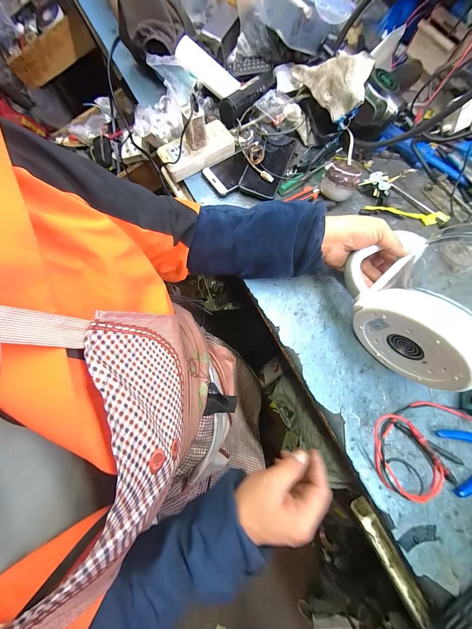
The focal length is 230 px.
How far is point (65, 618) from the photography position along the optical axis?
179 millimetres

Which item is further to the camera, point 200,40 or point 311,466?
point 200,40

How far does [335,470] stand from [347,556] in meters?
0.456

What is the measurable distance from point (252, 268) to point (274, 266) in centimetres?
3.5

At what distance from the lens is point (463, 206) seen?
1.469 ft

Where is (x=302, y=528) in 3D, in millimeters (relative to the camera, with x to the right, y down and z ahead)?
(76, 241, 270)

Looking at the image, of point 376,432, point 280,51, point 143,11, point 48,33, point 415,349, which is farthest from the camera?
point 48,33

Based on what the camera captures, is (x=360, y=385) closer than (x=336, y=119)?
Yes

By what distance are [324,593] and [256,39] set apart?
1.781 metres

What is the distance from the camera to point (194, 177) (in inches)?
18.03

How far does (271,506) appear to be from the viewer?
28.0 cm

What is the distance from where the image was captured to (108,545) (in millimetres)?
170

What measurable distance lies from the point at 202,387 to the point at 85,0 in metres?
1.212

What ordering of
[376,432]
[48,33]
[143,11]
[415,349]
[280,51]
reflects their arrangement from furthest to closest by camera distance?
[48,33]
[280,51]
[143,11]
[376,432]
[415,349]

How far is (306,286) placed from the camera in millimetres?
403

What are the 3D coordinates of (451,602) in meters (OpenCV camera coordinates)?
(0.266, 0.353, 0.297)

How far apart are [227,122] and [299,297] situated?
41.2 centimetres

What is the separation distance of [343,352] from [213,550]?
1.012 feet

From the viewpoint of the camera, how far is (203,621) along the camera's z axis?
94.5 centimetres

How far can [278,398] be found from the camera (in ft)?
3.728

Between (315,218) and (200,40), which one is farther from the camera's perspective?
(200,40)

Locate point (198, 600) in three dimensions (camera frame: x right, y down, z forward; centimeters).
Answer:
(-4.2, 31.5, 27.0)

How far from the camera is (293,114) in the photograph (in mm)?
465
